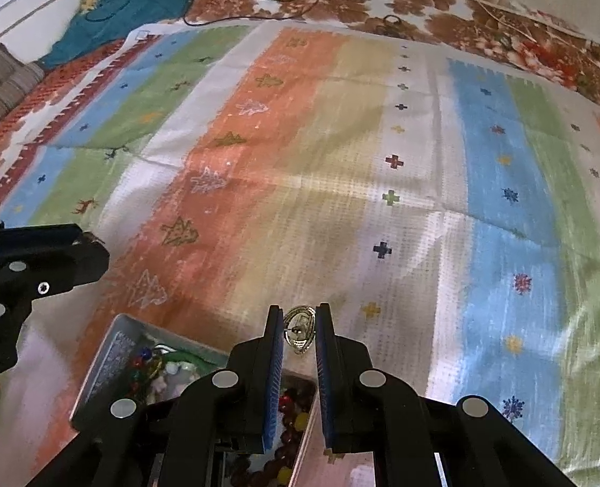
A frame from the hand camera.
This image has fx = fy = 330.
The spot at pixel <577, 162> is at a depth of 35.1 centimetres.
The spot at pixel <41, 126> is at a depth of 44.4 centimetres.
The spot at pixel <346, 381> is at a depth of 8.1 centimetres.
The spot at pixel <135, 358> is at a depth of 21.3 centimetres.
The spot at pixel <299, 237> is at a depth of 29.8 centimetres.
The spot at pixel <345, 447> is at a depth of 6.7 centimetres.
